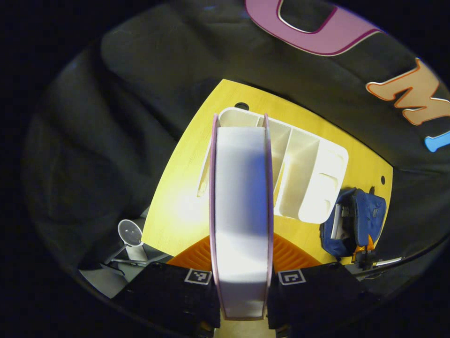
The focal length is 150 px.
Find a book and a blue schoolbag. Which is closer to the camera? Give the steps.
Book: pixel (240, 202), depth ≈ 9.5 cm
Blue schoolbag: pixel (360, 218), depth ≈ 38.5 cm
Depths: 9.5 < 38.5
Closer: book
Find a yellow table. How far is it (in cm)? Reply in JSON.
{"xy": [179, 211], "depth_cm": 43.1}
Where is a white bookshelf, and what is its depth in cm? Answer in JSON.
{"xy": [308, 173], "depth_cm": 36.9}
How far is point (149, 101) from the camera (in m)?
0.434
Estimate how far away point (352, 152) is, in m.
0.569
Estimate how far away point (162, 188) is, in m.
0.431
